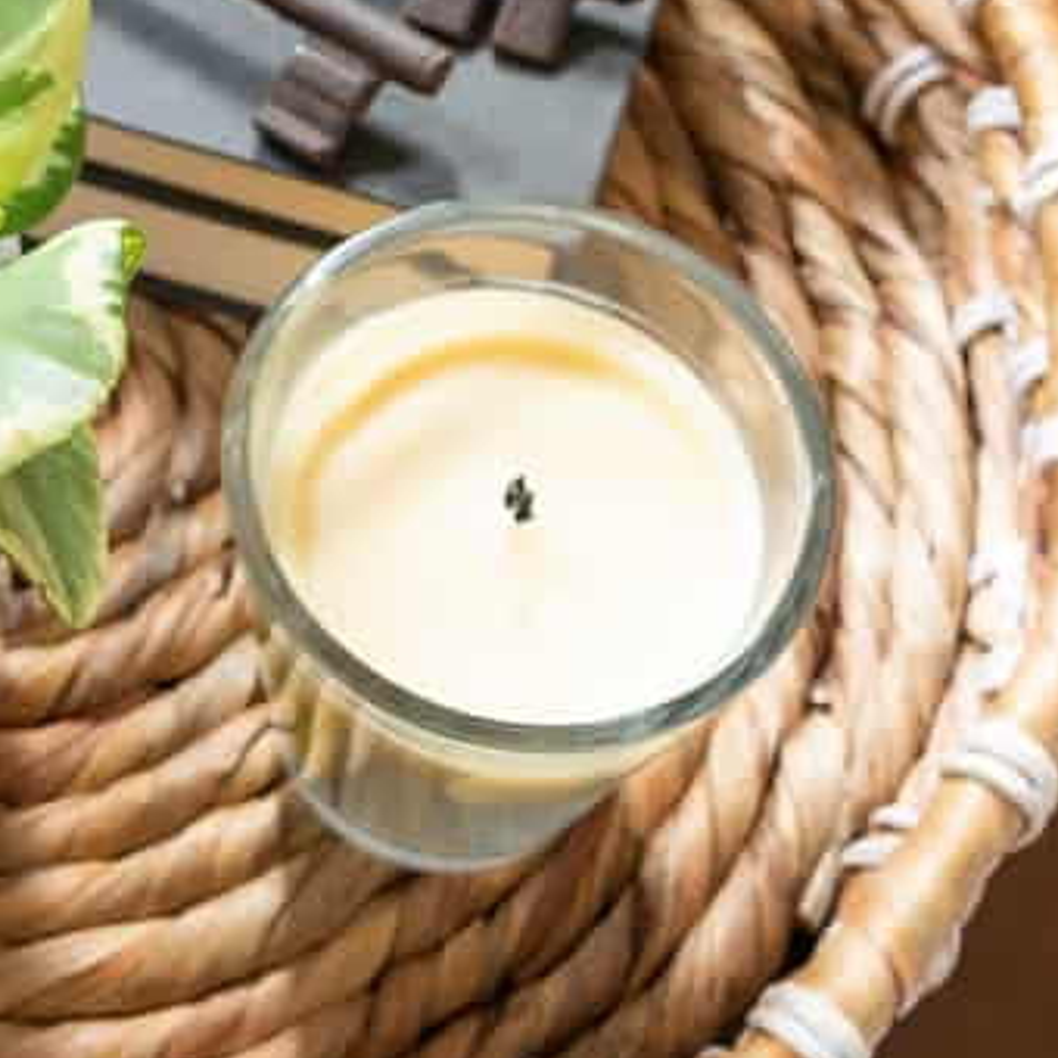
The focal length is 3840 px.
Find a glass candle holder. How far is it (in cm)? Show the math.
Location: (511, 518)
Edge pixels: (381, 854), (636, 225)
Size in the image = √((636 − 381)² + (854 − 225)²) = 679 px
Physical size ≈ 11.9 cm
Distance = focal length × physical size ÷ size in the image = 3840 × 11.9 ÷ 679 = 67.3 cm
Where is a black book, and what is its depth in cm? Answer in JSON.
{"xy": [210, 48], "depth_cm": 71.4}
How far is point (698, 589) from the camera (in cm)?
66.7
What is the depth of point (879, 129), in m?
0.762
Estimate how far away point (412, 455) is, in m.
0.679
